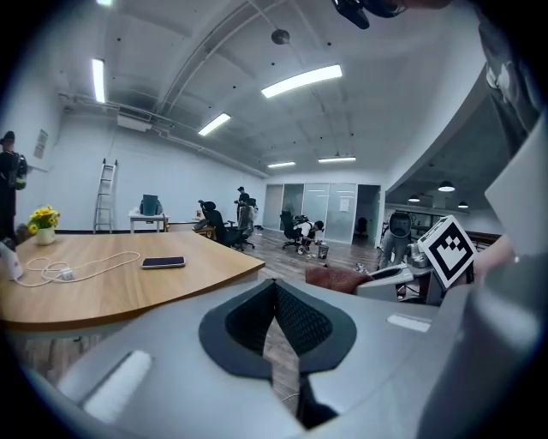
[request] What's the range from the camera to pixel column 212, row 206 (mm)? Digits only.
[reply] 1762
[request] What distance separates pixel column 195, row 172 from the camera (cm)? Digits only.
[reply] 388.5
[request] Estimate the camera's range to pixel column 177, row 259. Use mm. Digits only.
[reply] 439
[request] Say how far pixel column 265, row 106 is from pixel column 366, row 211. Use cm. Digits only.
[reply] 551.9
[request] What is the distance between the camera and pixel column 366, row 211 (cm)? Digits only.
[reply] 493.9
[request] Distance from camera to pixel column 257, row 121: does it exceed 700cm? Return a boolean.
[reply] False
